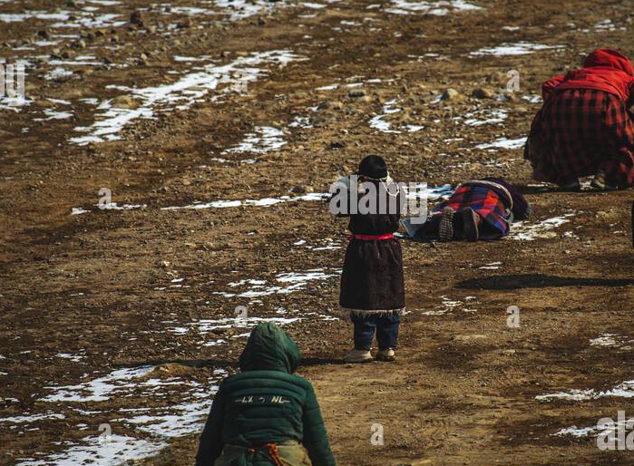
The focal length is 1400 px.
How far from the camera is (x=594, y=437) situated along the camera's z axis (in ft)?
27.6

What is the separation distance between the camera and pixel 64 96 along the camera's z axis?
60.7 feet

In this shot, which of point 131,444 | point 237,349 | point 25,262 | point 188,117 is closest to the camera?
point 131,444

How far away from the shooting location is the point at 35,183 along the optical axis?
51.3 ft

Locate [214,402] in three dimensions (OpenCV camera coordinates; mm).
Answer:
(-516, 858, 7098)

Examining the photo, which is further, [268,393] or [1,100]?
[1,100]

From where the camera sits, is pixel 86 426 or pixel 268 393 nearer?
pixel 268 393

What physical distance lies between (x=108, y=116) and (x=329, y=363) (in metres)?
8.40

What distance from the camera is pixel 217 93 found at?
1862cm

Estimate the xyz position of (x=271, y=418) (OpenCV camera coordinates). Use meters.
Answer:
(-0.23, 0.93, 7.05)

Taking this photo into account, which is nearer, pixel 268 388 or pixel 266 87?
pixel 268 388

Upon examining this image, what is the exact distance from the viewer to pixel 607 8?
21954 mm

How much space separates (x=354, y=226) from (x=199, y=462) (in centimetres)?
330

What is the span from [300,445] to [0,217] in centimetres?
819

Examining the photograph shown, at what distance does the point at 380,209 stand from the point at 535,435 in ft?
7.15

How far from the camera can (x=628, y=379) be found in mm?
9426

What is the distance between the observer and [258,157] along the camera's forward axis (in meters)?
16.3

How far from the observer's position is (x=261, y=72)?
1935cm

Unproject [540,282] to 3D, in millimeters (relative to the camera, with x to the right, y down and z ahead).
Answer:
(1900, 421, 11879)

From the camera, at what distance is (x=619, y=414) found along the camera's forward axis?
8738mm

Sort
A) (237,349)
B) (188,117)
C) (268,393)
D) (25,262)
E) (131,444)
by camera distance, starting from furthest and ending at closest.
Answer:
(188,117)
(25,262)
(237,349)
(131,444)
(268,393)

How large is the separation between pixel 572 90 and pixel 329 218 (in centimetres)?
278

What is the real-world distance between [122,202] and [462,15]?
8.64 metres
